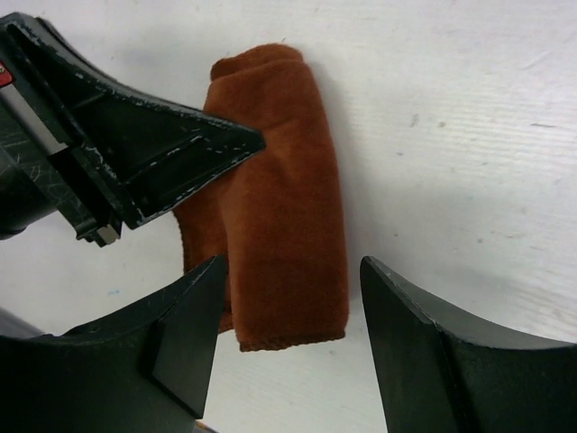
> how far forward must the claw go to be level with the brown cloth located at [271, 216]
1.7 in.
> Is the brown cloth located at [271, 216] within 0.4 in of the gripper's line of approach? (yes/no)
No.
